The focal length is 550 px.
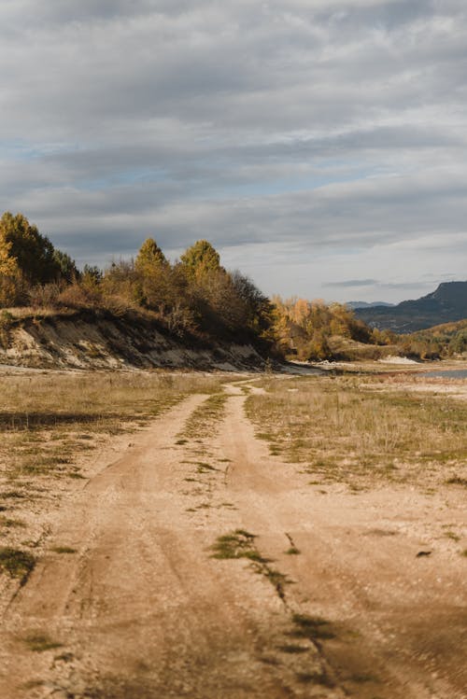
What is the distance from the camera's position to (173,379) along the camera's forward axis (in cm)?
4888

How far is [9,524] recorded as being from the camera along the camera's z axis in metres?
8.88

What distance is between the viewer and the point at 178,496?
10992mm

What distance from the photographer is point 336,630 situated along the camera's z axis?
5562 millimetres

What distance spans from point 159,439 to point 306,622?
12.9 meters

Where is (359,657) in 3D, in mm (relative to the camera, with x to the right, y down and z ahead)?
(1157, 2839, 5055)

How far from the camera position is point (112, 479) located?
12.4 metres

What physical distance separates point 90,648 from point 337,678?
232 cm

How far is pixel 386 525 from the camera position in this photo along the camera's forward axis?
9.07 meters

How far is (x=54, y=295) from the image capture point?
210 ft

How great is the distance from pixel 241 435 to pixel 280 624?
46.3 feet

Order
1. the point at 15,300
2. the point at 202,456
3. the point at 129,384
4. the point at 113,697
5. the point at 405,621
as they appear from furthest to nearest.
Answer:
the point at 15,300 > the point at 129,384 > the point at 202,456 > the point at 405,621 > the point at 113,697

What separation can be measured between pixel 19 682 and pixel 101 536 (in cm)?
384

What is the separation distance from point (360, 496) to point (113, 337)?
56622 mm

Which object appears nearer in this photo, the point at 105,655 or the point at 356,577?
the point at 105,655

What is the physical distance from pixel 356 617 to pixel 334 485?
630cm

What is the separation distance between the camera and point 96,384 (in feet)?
127

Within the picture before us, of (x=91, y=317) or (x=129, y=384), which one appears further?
(x=91, y=317)

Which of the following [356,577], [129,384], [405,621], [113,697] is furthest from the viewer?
[129,384]

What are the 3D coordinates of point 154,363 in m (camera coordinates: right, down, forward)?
(-9.38, 1.67, 65.25)

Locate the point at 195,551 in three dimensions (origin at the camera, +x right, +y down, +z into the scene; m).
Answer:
(-0.54, 2.87, 7.80)

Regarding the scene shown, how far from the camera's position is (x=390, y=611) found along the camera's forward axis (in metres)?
6.00
